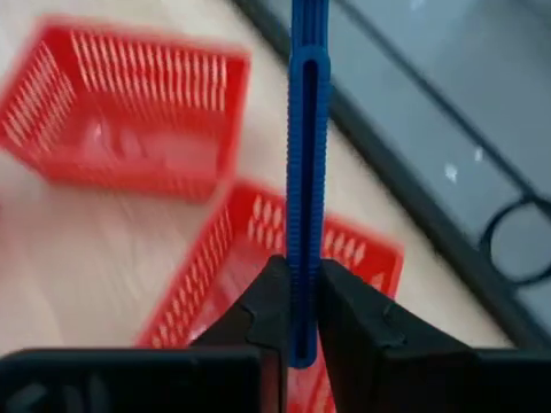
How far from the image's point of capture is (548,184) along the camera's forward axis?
145.2 centimetres

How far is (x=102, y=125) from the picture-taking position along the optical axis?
28.8cm

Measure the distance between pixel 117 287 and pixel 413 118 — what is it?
1463 mm

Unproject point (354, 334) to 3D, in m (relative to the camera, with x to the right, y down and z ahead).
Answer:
(0.014, 0.024, 0.069)

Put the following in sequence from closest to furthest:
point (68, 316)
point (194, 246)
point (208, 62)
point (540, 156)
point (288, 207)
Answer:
point (288, 207)
point (194, 246)
point (68, 316)
point (208, 62)
point (540, 156)

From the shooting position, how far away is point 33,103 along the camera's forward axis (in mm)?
244

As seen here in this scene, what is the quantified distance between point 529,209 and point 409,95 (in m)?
0.621

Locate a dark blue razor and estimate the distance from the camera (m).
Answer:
[304, 149], 0.089 m

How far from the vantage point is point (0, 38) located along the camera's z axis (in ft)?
1.024

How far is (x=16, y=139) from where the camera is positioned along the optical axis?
231mm

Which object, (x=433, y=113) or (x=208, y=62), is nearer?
(x=208, y=62)

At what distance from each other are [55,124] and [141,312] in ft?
0.504

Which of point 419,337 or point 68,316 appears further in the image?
point 68,316

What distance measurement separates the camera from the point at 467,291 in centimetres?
27.6

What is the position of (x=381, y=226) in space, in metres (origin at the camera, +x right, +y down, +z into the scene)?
(0.082, 0.016, 0.290)

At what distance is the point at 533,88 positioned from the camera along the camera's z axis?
1.691 meters

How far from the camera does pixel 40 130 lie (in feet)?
0.826

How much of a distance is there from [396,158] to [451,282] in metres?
0.103
